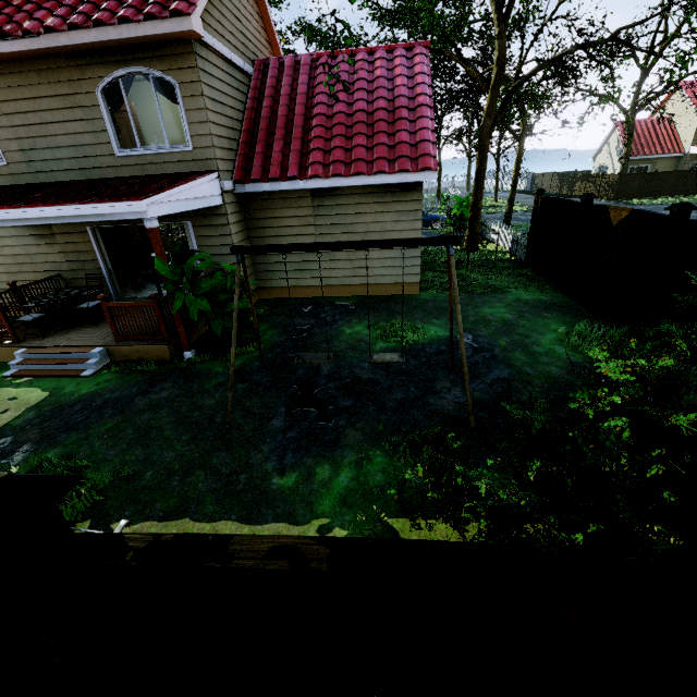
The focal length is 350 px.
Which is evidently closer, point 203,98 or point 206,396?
point 206,396

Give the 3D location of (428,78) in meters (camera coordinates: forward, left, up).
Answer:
(9.62, -2.21, 7.44)

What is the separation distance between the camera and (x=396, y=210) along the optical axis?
9.49m

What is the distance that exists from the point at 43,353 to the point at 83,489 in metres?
4.99

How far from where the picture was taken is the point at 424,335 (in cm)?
776

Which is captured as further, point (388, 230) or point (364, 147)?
point (388, 230)

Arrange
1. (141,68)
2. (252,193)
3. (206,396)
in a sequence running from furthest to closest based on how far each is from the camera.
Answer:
(252,193)
(141,68)
(206,396)

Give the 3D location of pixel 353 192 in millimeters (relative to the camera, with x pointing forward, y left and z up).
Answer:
(9375, -132, 4204)

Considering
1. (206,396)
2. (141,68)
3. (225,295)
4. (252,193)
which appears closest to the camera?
(206,396)

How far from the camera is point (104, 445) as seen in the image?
5.08 meters

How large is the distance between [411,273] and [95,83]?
879 centimetres

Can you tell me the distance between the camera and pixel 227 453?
478cm

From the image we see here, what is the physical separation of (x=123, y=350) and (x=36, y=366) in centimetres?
182

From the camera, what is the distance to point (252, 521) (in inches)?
149

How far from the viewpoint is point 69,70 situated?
308 inches

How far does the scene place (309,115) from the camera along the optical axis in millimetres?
9711

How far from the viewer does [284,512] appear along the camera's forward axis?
12.7ft

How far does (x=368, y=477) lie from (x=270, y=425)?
186cm

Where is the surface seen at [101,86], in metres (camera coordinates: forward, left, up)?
(7.89, 5.59, 5.93)

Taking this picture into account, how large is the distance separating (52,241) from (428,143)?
10482 mm

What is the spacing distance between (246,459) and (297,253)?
23.2 ft

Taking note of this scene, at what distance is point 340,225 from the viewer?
9.81 m

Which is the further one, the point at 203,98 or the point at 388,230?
the point at 388,230
